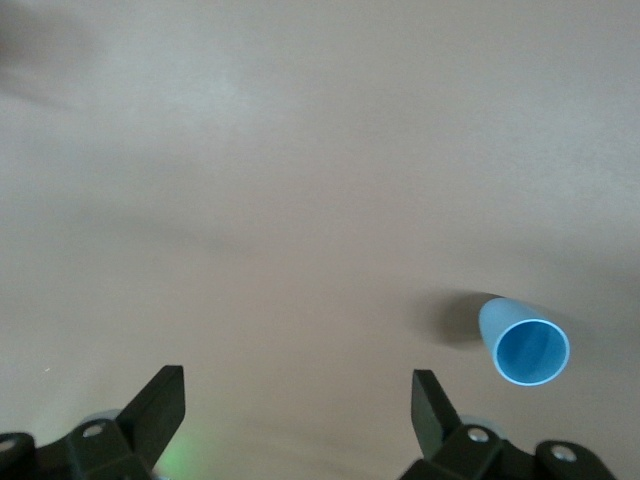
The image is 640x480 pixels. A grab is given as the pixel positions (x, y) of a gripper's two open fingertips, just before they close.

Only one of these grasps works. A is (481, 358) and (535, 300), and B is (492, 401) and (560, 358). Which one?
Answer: A

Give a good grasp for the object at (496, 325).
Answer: [[488, 364], [556, 318]]

